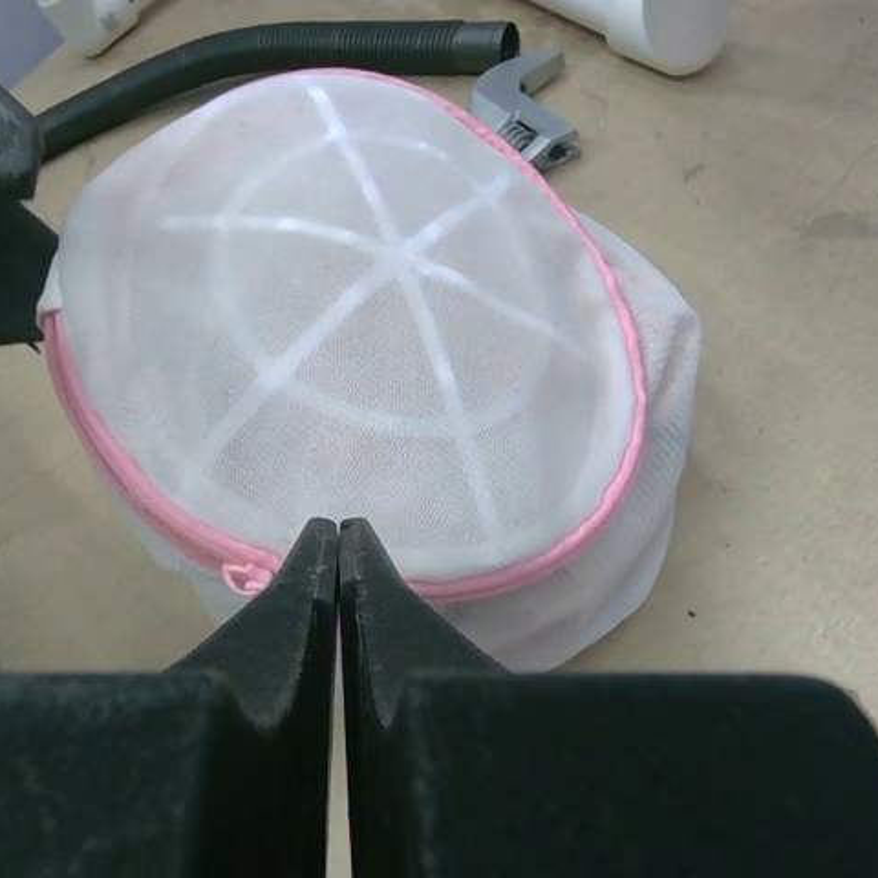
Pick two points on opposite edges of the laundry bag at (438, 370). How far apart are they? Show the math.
Real size ≈ 17.0 cm
Edge pixels: (41, 303), (690, 413)
Size in the image = √((690 − 41)² + (413 − 303)²) = 658 px
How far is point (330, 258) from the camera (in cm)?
18.9
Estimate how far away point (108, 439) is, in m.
0.176
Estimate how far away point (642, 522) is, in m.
0.206
